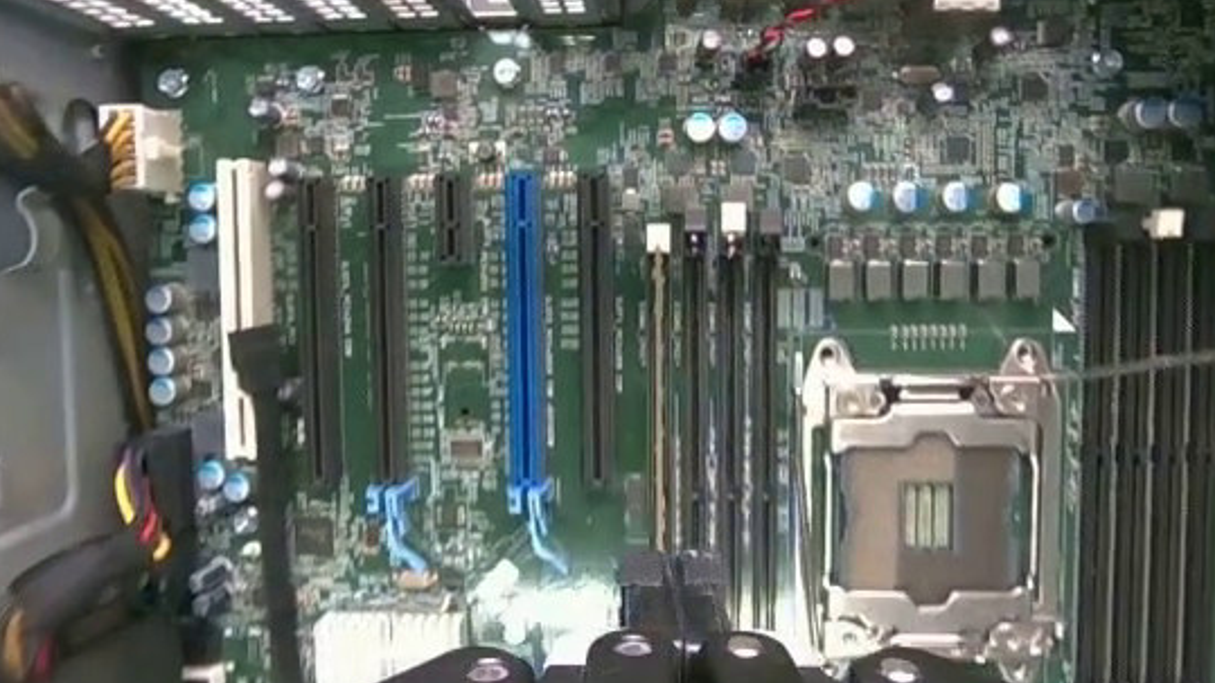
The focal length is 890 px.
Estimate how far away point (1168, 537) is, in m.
0.25
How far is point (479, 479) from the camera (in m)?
0.26
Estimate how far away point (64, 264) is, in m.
0.24
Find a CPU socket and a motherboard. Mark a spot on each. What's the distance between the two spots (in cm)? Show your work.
CPU socket: pixel (929, 467), depth: about 25.3 cm
Motherboard: pixel (663, 280), depth: about 25.4 cm
Offset in the image plane: about 9.3 cm
Depth offset = 25.4 - 25.3 = 0.1 cm
Straight-line distance = sqrt(offset in the image plane^2 + depth offset^2) = sqrt(9.3^2 + 0.1^2) = 9.3 cm
